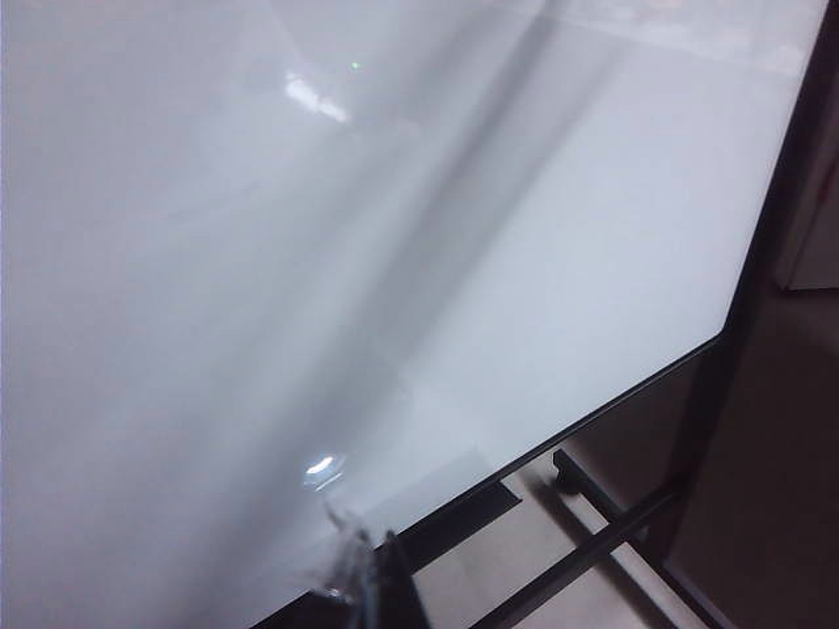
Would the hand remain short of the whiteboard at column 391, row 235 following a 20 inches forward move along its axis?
No.

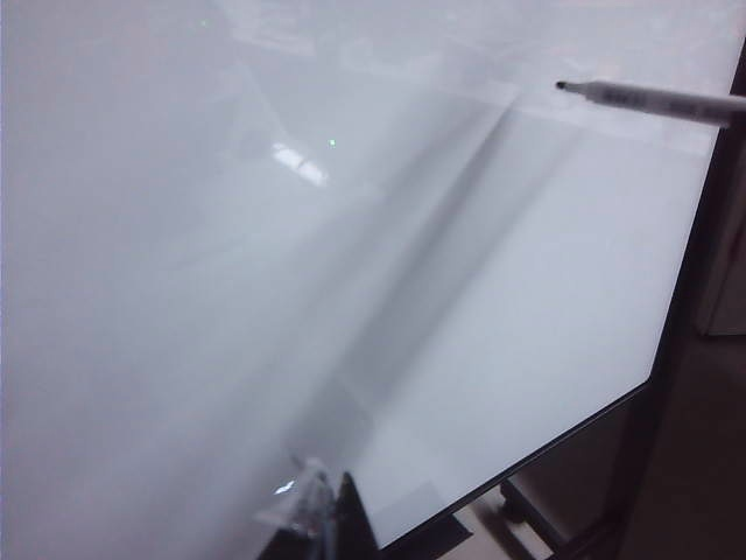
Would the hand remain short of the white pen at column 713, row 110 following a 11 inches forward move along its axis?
No.

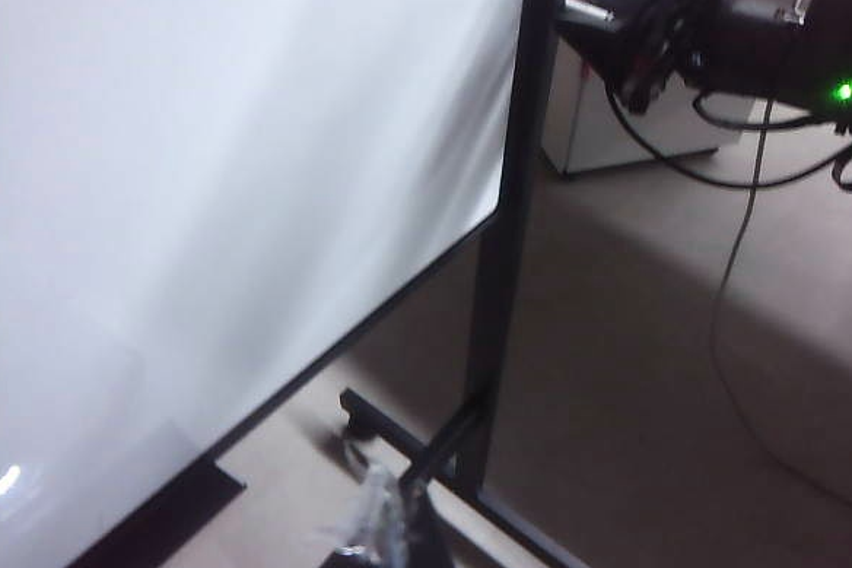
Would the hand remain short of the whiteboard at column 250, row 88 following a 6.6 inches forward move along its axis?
Yes.

